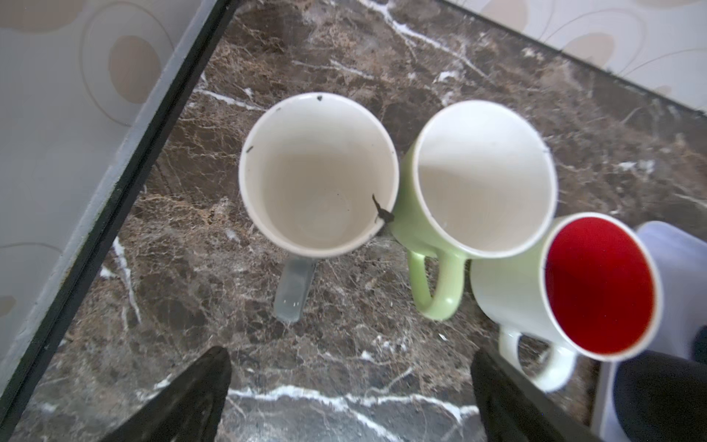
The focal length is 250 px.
> If a robot told to pick up whichever of the handle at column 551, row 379 or the white mug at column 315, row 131 is on the left grabbed the wrong one, which did it grab?
the handle
> If you cut the photo in half but wanted to keep the handle, which half would you keep, left or right?
right
